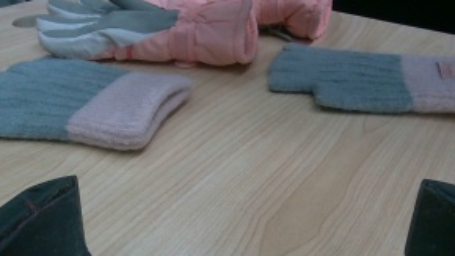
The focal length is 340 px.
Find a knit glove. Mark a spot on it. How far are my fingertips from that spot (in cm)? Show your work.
Where the fingertips would meet: at (242, 201), depth: about 11.4 cm
Knit glove: at (193, 30), depth: about 27.3 cm
Ahead = object depth - fingertip depth = 27.3 - 11.4 = 15.9 cm
Right of the fingertips: about -2.5 cm
Down from the fingertips: about -12.7 cm
Total distance = sqrt(ahead^2 + right^2 + down^2) = sqrt(15.9^2 + (-2.5)^2 + (-12.7)^2) = 20.5 cm
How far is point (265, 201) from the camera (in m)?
0.177
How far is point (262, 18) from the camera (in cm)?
33.9
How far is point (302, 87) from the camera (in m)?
0.260
